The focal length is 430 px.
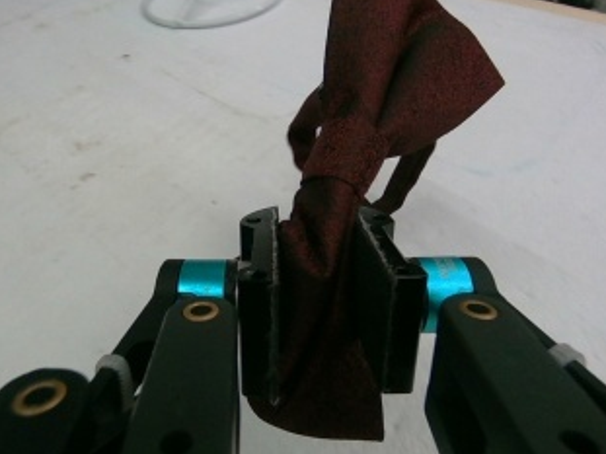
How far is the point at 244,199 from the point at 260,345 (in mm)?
153

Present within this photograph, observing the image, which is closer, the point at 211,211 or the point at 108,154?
the point at 211,211

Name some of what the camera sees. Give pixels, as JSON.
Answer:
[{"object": "dark red bow tie", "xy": [386, 102]}]

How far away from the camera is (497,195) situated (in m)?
0.219

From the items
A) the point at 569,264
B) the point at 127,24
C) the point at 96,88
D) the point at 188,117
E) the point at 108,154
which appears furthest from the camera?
the point at 127,24

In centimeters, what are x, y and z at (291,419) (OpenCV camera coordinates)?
(-0.3, 4.2, 9.3)

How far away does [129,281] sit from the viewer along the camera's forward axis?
19.1 cm

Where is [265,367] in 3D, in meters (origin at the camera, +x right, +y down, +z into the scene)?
(-0.007, 0.026, 0.078)

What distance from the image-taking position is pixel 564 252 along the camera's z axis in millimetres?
196

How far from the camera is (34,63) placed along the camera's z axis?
13.30 inches

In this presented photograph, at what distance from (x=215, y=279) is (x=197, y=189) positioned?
0.514 feet

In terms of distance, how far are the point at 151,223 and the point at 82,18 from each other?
0.300 m

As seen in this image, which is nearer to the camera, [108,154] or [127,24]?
[108,154]

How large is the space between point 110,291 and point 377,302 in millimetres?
148

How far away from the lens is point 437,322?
0.072 metres

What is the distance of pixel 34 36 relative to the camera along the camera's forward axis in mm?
374

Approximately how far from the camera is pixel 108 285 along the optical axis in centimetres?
19.0

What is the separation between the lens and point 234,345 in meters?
0.060
